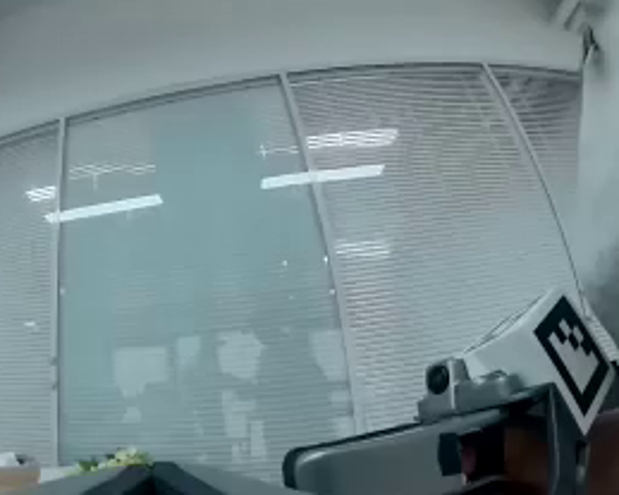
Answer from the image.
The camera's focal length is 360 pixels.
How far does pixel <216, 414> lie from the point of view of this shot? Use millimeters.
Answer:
~1131 mm
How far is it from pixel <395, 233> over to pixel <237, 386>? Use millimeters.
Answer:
~829 mm
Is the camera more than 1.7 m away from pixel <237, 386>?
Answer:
no
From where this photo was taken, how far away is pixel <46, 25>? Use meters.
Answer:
~1.686 m
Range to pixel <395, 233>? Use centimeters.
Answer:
~148.6 cm
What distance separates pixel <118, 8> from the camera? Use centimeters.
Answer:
~177.4 cm
